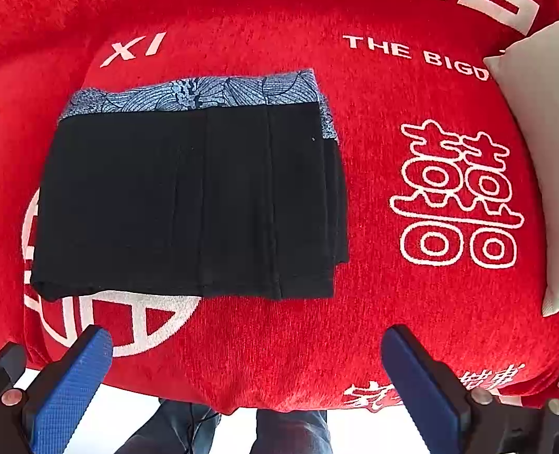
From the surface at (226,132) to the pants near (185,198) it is 64 mm.
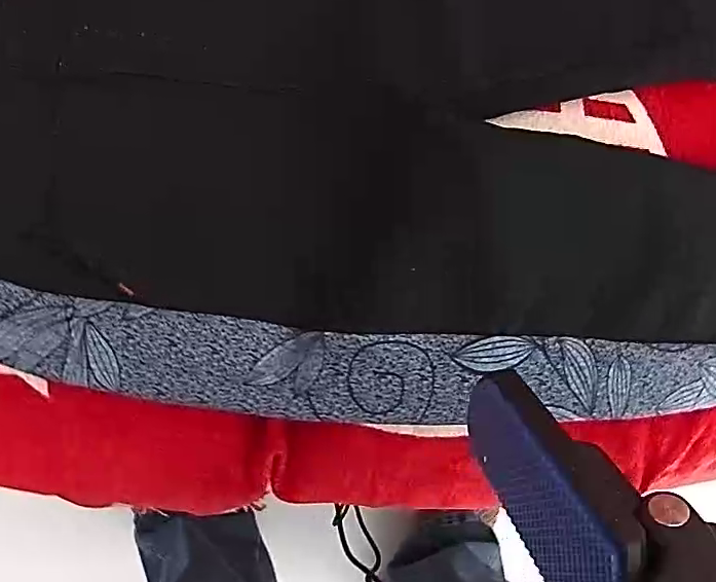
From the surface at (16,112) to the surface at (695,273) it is 432 mm.
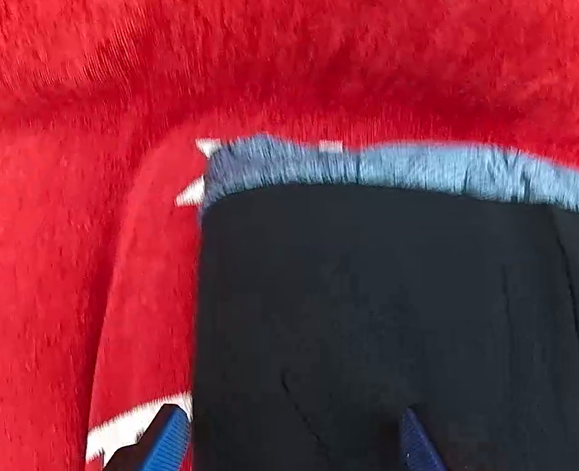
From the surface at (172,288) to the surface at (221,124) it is 126 mm.
